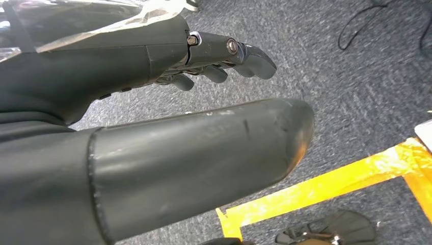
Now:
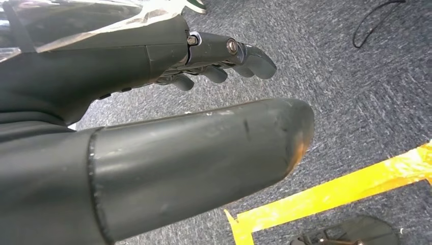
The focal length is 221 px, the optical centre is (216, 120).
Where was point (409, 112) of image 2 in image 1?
[388, 112]
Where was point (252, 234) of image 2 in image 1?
[241, 228]
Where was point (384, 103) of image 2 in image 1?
[366, 103]
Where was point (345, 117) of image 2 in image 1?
[330, 116]
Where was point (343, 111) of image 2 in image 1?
[328, 111]
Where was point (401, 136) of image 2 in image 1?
[381, 135]
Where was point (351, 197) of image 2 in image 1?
[334, 193]
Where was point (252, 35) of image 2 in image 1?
[243, 34]
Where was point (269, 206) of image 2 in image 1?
[257, 201]
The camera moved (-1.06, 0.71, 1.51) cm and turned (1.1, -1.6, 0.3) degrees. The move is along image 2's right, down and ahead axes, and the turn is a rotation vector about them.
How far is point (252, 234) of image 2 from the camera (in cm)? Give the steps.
In image 1: (241, 228)
Lens distortion: small
Corrected for the turn = (241, 228) rotated by (-1.1, 1.6, -0.3) degrees = (248, 234)
Shift in x = 248 − 252 = -4 px, too small to triangulate
Depth ≈ 60.0 cm
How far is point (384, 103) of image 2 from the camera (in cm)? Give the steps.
In image 1: (366, 103)
Lens distortion: small
Corrected for the turn = (366, 103) rotated by (-1.1, 1.6, -0.3) degrees = (375, 106)
Shift in x = 375 − 384 = -9 px, too small to triangulate
Depth ≈ 51.5 cm
